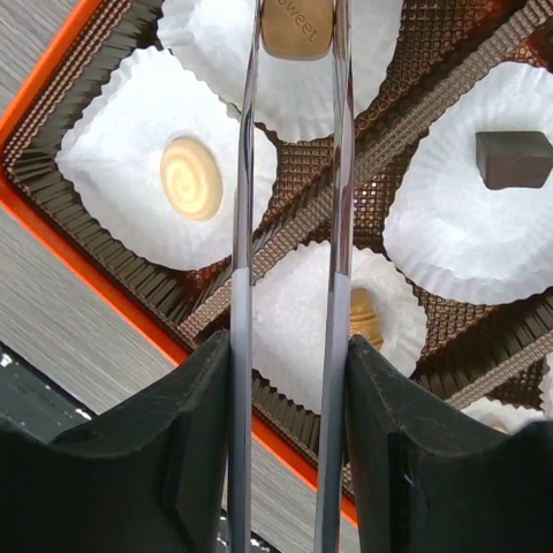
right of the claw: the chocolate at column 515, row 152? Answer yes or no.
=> yes
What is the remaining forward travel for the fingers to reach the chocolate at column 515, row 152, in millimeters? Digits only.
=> 80
